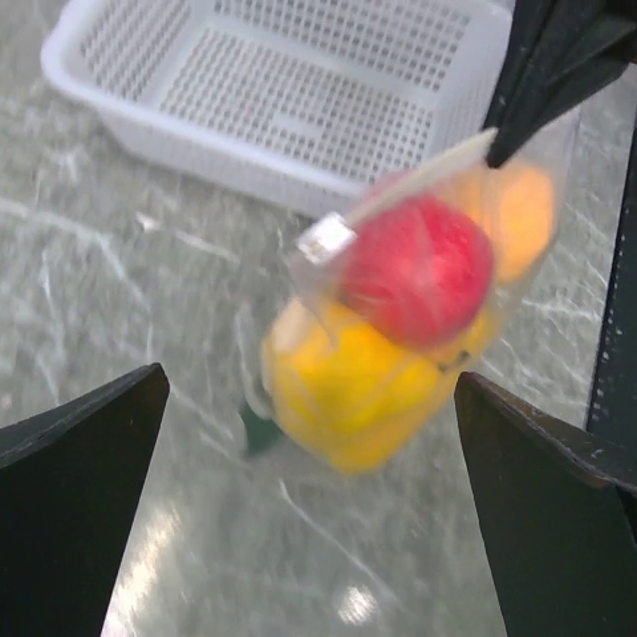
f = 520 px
side offset from the gripper to the red round fruit located at (417, 268): 4 cm to the right
gripper approach offset of the red round fruit located at (417, 268): 9 cm
